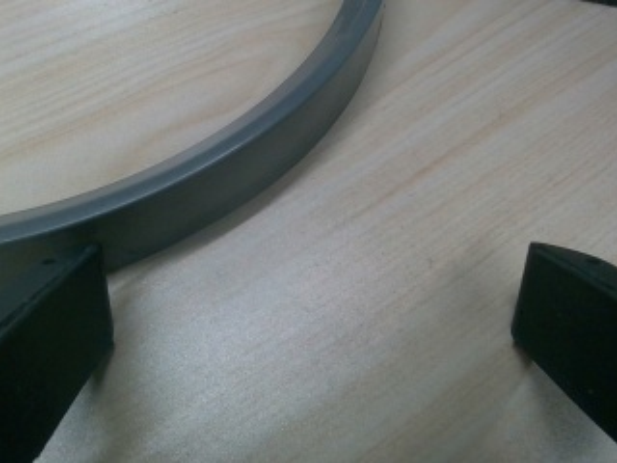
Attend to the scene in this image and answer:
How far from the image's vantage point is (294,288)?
103 millimetres

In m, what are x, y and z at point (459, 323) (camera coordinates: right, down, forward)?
(0.036, 0.022, 0.103)

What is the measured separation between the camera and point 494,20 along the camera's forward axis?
154mm

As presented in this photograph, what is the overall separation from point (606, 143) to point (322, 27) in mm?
95

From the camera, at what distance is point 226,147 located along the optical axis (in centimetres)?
9.4

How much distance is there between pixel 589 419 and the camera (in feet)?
0.32

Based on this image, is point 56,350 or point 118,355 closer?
point 56,350

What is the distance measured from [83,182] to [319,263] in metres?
0.07

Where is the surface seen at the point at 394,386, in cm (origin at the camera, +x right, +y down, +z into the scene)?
(1.9, 3.5, 9.5)

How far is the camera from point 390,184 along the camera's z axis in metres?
0.12

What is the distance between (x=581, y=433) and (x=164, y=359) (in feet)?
0.30

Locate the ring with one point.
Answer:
(180, 188)

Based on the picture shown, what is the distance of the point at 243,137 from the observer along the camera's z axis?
9.5 centimetres

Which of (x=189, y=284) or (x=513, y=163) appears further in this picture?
(x=513, y=163)

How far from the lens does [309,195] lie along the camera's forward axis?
4.54 inches

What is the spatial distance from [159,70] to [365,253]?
89 mm

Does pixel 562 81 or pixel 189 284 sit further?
pixel 562 81

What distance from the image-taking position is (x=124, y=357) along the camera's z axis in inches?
3.63
